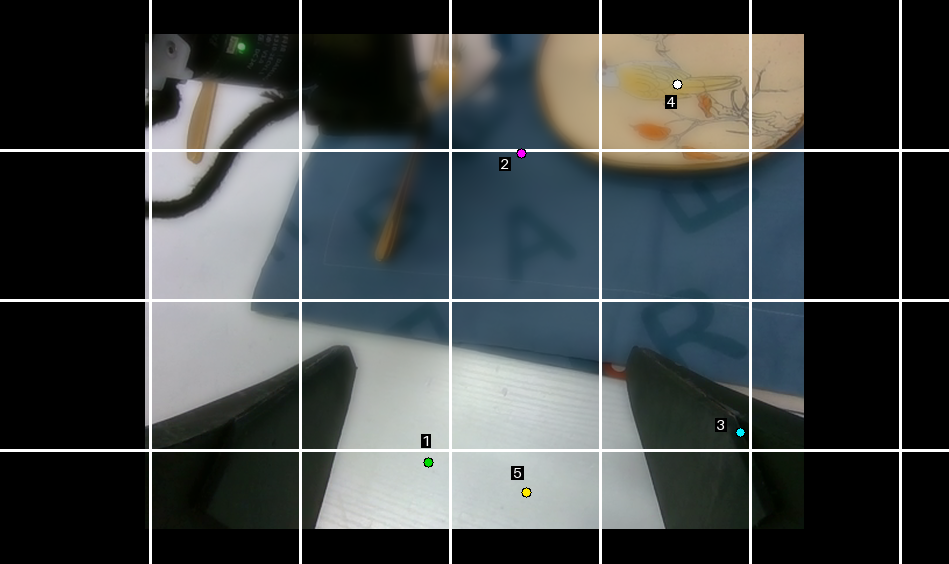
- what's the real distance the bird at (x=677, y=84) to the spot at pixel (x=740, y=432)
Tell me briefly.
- Straight line: 32.9 centimeters.
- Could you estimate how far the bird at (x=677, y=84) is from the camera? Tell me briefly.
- Approximately 33.8 centimeters.
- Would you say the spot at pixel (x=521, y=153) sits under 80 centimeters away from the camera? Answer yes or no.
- yes
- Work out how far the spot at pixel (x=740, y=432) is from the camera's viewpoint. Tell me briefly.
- 7.8 centimeters.
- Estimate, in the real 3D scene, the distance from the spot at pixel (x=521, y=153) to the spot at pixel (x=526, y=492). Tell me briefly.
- About 24.0 centimeters, straight-line.
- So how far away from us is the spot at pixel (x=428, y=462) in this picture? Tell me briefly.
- About 29.1 centimeters.
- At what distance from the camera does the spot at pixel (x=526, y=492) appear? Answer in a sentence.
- I'd say 27.2 centimeters.
